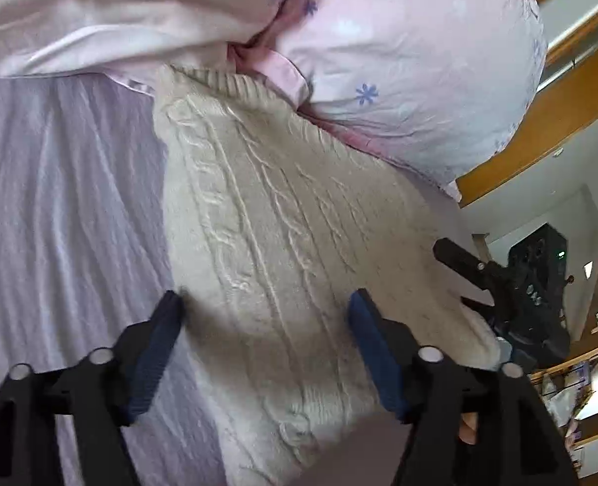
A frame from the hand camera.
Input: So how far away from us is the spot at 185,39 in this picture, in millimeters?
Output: 140 millimeters.
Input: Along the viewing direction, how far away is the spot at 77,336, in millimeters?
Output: 97 millimeters.
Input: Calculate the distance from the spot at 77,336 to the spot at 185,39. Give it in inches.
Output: 6.6 inches.
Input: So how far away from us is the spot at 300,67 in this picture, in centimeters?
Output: 22.0 centimeters.
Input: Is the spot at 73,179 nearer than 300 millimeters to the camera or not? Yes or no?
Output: Yes.
